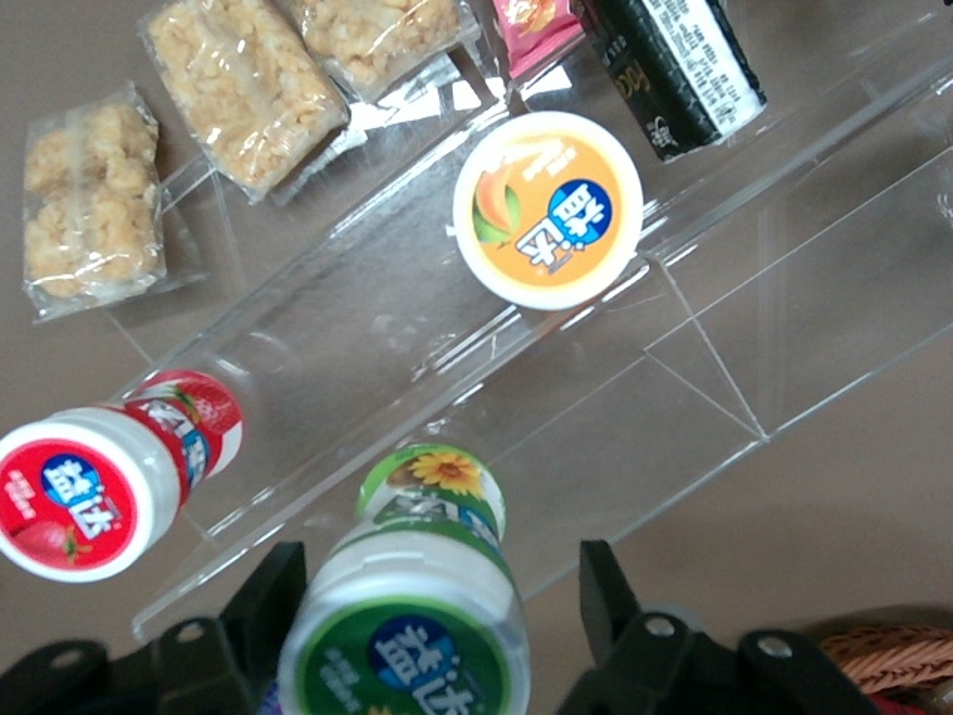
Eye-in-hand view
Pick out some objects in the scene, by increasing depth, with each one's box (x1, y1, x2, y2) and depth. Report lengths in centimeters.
orange and white container: [453, 112, 643, 310], 16.1 cm
red and white bottle: [0, 371, 243, 582], 17.9 cm
black cylindrical package: [573, 0, 765, 161], 18.1 cm
pink snack packet: [493, 0, 582, 79], 25.3 cm
wrapped rice cracker: [287, 0, 479, 103], 25.8 cm
wrapped rice cracker: [141, 0, 348, 203], 27.8 cm
wrapped rice cracker: [24, 85, 165, 320], 27.8 cm
brown woven basket: [822, 626, 953, 694], 32.1 cm
clear plastic tray: [134, 0, 953, 638], 33.1 cm

